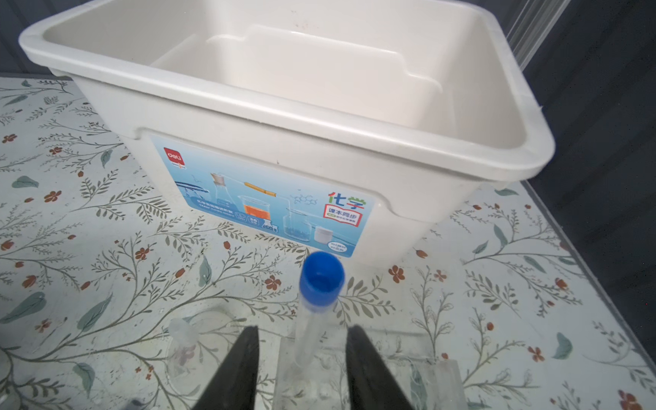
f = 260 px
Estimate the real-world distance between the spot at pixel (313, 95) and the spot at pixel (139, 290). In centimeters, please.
29.7 cm

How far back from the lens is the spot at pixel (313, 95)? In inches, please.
13.9 in

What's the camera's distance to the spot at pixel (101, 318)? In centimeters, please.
21.0 cm

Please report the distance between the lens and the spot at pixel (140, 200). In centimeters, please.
28.1 cm

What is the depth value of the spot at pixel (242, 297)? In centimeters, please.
24.0 cm

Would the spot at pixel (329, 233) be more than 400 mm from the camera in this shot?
no

